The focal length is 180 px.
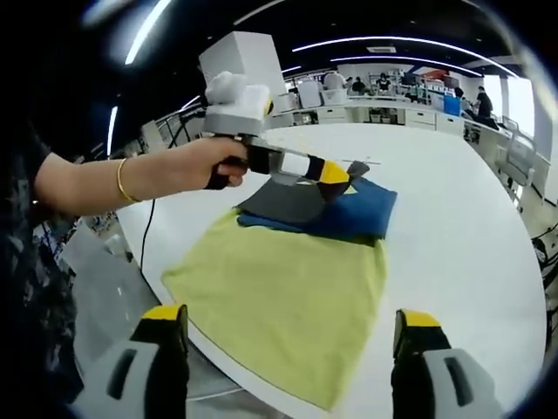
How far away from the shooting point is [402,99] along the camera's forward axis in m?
3.152

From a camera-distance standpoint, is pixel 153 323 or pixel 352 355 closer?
pixel 153 323

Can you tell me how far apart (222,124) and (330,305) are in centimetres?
23.6

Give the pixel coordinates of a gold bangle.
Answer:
(119, 183)

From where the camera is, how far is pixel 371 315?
18.0 centimetres

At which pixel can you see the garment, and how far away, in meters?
(288, 288), 0.239 meters

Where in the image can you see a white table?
(471, 218)

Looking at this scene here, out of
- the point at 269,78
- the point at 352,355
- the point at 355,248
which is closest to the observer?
the point at 352,355

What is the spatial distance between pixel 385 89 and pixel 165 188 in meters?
6.099

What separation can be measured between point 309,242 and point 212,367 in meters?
0.240

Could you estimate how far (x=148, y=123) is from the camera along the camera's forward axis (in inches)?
147.05

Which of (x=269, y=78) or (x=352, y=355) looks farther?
(x=269, y=78)

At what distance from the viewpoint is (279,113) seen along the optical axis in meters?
2.432

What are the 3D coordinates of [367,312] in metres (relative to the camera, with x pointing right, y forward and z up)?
(0.093, 0.184, -0.105)

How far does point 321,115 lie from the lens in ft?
6.952

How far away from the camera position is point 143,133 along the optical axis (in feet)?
12.279

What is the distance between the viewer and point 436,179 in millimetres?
344

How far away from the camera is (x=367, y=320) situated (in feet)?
0.578

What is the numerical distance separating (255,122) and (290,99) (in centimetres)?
272.8

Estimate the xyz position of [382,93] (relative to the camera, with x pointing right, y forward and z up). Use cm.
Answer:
(269.4, 378.5, 371.0)
